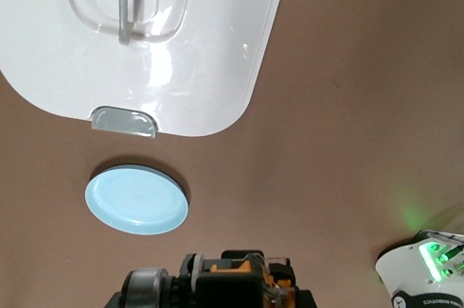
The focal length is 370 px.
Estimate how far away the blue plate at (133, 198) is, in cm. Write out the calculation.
True span ~ 18.6 cm
Edge pixels: (86, 189), (188, 210)
Span in pixels = sqrt((188 - 86)**2 + (210 - 189)**2) = 104 px
Depth = focal length * true span / span in pixels = 370 * 18.6 / 104 = 66.2 cm
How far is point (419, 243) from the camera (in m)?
0.76
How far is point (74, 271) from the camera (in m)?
0.89
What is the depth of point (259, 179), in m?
0.65
